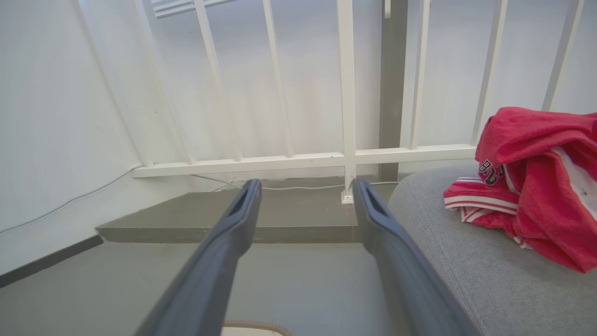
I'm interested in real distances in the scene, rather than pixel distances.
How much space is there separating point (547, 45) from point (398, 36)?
1.708 feet

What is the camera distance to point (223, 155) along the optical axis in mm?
1126

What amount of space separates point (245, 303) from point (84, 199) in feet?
2.482

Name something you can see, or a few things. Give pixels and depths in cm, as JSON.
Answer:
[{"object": "seat", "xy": [470, 261], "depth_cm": 27.3}, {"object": "clothing", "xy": [537, 186], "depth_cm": 22.2}]

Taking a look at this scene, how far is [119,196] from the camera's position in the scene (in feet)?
2.999

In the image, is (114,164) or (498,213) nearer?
(498,213)

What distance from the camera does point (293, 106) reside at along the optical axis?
3.209ft

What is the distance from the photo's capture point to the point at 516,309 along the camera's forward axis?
0.693 feet

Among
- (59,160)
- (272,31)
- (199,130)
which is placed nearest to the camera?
(272,31)

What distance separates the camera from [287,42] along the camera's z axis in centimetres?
87.2

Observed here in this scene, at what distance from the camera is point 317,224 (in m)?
0.754

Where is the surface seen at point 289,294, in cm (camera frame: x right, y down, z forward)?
(-2.3, 34.8, 61.8)

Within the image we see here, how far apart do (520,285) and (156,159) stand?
3.667ft

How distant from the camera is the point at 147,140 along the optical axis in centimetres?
91.3

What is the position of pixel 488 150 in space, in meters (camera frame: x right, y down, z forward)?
(0.221, -0.019, 0.259)

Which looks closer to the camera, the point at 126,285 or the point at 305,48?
the point at 126,285

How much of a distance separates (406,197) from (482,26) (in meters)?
0.744

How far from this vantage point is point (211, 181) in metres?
1.073
